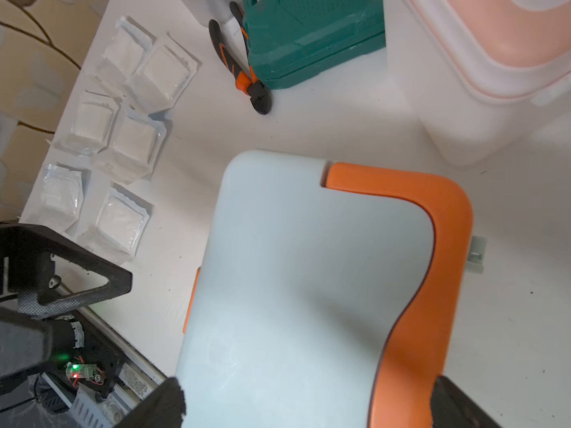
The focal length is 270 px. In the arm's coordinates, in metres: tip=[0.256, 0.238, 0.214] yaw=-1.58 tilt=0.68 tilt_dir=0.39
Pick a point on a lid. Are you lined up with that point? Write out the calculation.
Lid: pixel (513, 44)
Going straight down, the gripper lands at: (332, 356)
Gap right in the image ≈ 0.096 m
Gap up in the image ≈ 0.151 m
Image right, in the arm's axes = (cos(yaw), sin(yaw)) = (cos(-1.58), sin(-1.58)) = (-0.009, -1.000)
Image up, in the arm's axes = (-sin(yaw), cos(yaw)) = (1.000, -0.009)
Move = gap right × image right + gap up × image up = 0.096 × (-0.009, -1.000) + 0.151 × (1.000, -0.009) = (0.150, -0.097) m
New position = tip + move = (0.256, 0.238) + (0.150, -0.097) = (0.406, 0.141) m
Length of the move = √(0.150² + (-0.097)²) = 0.179 m
Lined up (within 0.02 m)? 0.179 ≥ 0.02, so no
